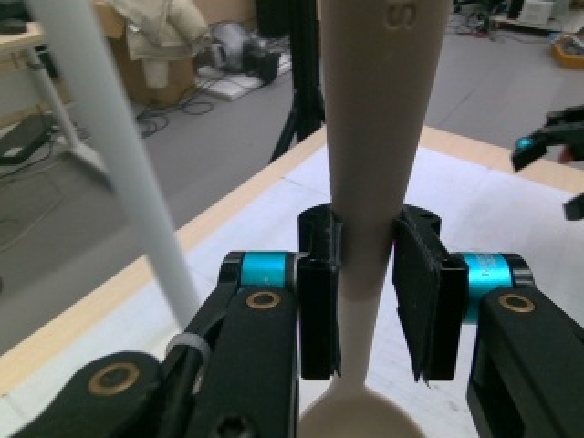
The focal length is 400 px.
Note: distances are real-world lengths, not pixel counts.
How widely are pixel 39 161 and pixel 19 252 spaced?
620mm

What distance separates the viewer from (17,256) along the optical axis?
4.734ft

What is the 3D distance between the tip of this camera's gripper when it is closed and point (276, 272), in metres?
0.04

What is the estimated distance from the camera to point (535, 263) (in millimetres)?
442

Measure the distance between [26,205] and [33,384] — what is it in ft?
4.99

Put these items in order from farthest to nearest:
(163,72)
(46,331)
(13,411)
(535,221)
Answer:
1. (163,72)
2. (535,221)
3. (46,331)
4. (13,411)

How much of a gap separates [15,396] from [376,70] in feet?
1.47

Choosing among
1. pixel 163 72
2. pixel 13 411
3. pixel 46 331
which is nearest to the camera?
pixel 13 411

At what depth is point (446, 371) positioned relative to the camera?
8.1cm

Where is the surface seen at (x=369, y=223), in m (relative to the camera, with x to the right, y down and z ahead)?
(0.019, 0.001, 0.093)

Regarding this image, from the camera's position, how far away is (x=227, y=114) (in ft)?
7.02

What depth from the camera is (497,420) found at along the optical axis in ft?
0.22

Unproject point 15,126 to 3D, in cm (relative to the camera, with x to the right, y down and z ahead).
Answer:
(-141.3, -47.4, 215.5)

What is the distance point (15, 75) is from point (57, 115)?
0.656ft

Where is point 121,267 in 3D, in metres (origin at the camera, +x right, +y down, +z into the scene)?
(-0.563, 0.161, 1.368)

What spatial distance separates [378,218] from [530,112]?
7.407 ft

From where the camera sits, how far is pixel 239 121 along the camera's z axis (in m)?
2.08

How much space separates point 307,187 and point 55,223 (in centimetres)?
133.1

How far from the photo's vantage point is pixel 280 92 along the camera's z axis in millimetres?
2314

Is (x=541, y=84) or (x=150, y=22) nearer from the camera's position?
(x=150, y=22)

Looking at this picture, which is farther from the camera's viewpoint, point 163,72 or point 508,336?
point 163,72

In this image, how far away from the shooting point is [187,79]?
2.22 metres

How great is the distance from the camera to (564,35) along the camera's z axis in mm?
2482

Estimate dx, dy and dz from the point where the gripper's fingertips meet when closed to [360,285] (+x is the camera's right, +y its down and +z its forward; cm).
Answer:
(0.2, 1.3, 1.1)

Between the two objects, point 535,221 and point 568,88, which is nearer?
point 535,221

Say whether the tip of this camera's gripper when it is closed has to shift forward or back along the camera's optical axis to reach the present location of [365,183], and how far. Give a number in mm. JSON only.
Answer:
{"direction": "back", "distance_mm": 28}

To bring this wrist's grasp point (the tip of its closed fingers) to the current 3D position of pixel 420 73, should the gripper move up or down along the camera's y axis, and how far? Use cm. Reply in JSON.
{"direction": "up", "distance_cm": 3.2}
